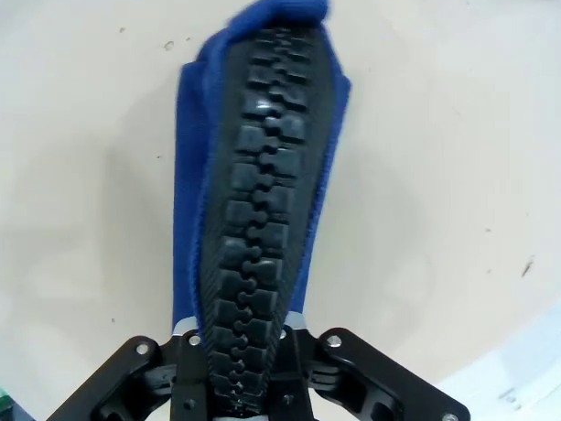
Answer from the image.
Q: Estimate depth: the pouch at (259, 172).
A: 5.9 cm or so.
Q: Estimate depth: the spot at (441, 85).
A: 14.1 cm or so.
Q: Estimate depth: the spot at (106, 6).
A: 13.1 cm or so.
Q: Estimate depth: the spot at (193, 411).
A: 7.3 cm or so.
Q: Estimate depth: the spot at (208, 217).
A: 6.4 cm or so.
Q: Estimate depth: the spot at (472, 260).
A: 15.9 cm or so.
